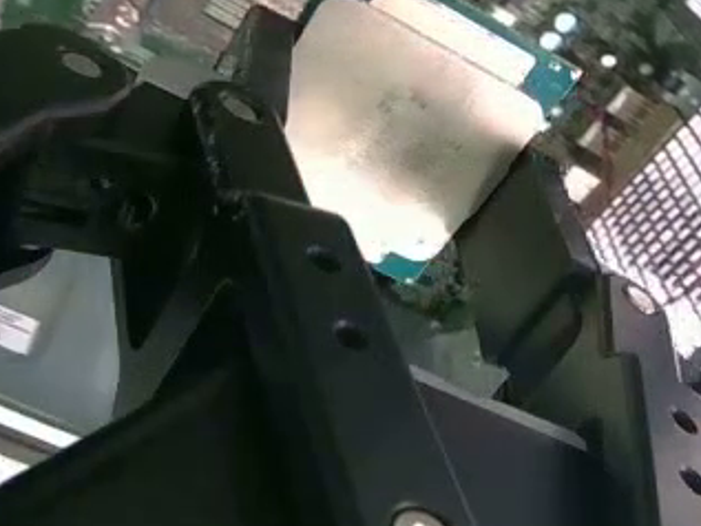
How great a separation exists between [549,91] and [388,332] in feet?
0.244

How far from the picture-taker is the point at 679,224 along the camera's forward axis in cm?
30.9

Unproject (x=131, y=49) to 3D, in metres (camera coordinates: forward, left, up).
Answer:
(0.347, 0.089, 0.087)

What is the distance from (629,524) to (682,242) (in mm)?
242

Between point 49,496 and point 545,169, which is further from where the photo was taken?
point 545,169

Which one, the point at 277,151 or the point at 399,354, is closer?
the point at 399,354

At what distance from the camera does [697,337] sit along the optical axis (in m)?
0.273

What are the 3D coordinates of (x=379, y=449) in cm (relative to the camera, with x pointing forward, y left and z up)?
(6.9, -0.2, -1.4)

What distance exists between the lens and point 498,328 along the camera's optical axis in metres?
0.139

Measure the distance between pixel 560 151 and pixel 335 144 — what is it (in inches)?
9.37

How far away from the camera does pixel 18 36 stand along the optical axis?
3.93 inches

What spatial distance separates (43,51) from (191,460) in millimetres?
55

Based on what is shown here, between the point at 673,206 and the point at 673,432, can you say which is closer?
the point at 673,432

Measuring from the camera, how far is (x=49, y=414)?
276 mm

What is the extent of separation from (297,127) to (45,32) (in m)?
0.049

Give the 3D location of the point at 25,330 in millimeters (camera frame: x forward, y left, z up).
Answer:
(298, 110, -22)

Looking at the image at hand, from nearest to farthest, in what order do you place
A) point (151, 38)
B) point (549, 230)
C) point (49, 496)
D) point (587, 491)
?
point (49, 496)
point (587, 491)
point (549, 230)
point (151, 38)

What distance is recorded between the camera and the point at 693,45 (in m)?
0.318

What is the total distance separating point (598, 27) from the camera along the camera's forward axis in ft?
1.129

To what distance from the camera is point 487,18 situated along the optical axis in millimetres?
136

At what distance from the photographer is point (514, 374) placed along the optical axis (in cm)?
13.0

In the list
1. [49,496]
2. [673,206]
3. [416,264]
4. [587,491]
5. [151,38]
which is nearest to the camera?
[49,496]
